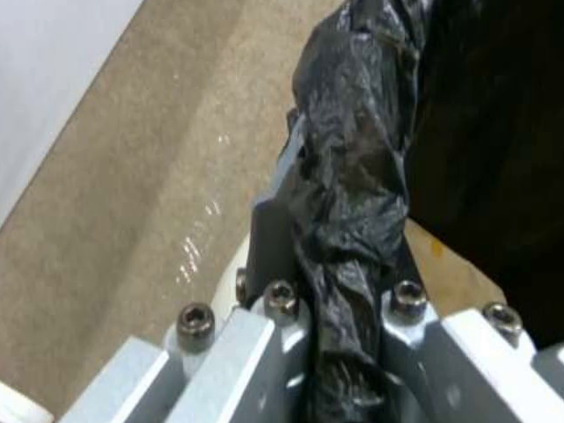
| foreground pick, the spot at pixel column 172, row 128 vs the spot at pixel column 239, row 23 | the spot at pixel column 172, row 128 |
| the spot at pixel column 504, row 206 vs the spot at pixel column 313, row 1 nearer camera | the spot at pixel column 504, row 206 |
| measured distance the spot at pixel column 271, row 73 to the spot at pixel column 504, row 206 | 54.5 centimetres |
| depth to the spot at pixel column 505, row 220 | 23.4 centimetres |
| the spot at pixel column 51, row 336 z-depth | 48.4 centimetres |
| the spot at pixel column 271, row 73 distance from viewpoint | 72.8 centimetres |
